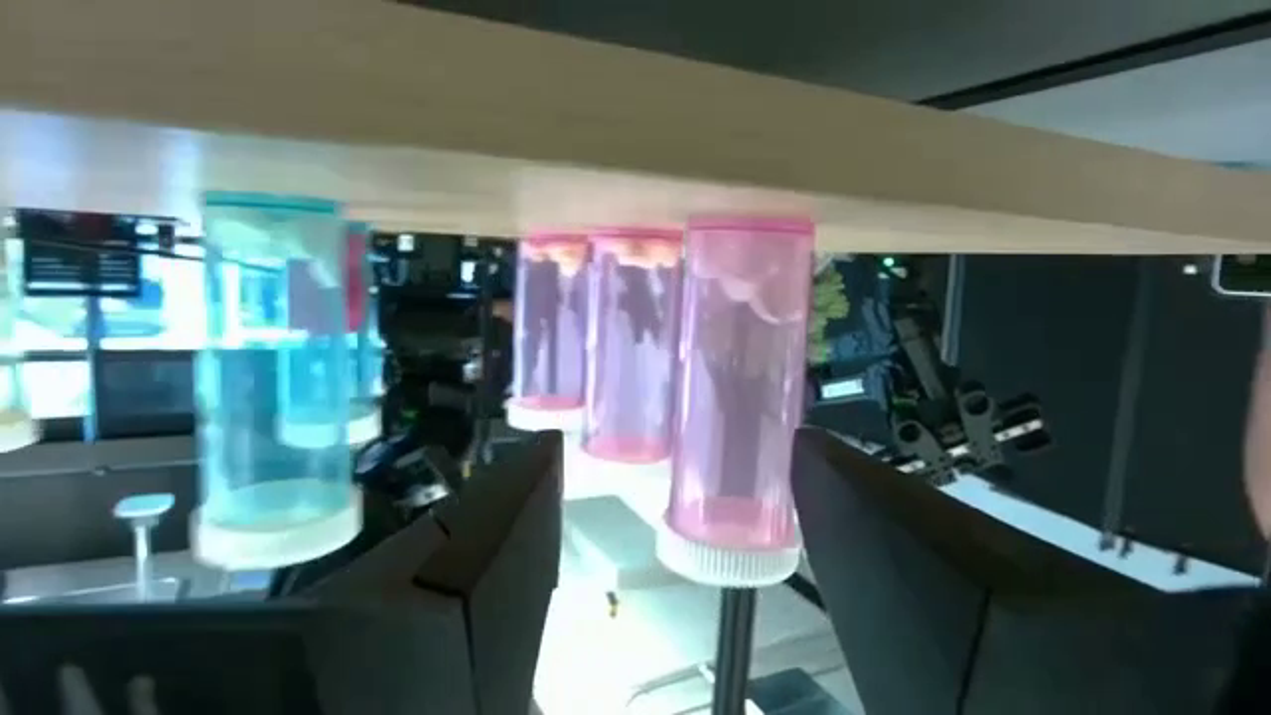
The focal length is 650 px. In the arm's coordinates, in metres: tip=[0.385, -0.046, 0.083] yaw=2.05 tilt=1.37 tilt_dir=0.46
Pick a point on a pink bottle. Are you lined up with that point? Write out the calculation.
Pink bottle: at (739, 378)
Where the gripper would land if it went straight down: (695, 465)
Gap right in the picture: about 0.007 m
Gap up in the picture: about -0.004 m
Picture right, in the arm's axes = (cos(yaw), sin(yaw)) = (cos(2.05), sin(2.05)) = (-0.461, 0.887)
Picture up, in the arm's axes = (-sin(yaw), cos(yaw)) = (-0.887, -0.461)
Move = gap right * picture right + gap up * picture up = 0.007 * (-0.461, 0.887) + (-0.004) * (-0.887, -0.461) = (0.000, 0.008) m
Target = tip + move = (0.385, -0.046) + (0.000, 0.008) = (0.385, -0.038) m
Distance to move = sqrt(0.000^2 + 0.008^2) = 0.008 m
Lined up (within 0.02 m)? 0.008 < 0.02, so yes
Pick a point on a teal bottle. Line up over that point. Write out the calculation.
Teal bottle: at (279, 368)
Where the gripper would land if it went straight down: (695, 465)
Gap right in the picture: about -0.070 m
Gap up in the picture: about -0.001 m
Picture right, in the arm's axes = (cos(yaw), sin(yaw)) = (cos(2.05), sin(2.05)) = (-0.461, 0.887)
Picture up, in the arm's axes = (-sin(yaw), cos(yaw)) = (-0.887, -0.461)
Move = gap right * picture right + gap up * picture up = -0.070 * (-0.461, 0.887) + (-0.001) * (-0.887, -0.461) = (0.033, -0.062) m
Target = tip + move = (0.385, -0.046) + (0.033, -0.062) = (0.418, -0.108) m
Distance to move = sqrt(0.033^2 + (-0.062)^2) = 0.070 m
Lined up to begin with (within 0.02 m)? 0.070 >= 0.02, so no
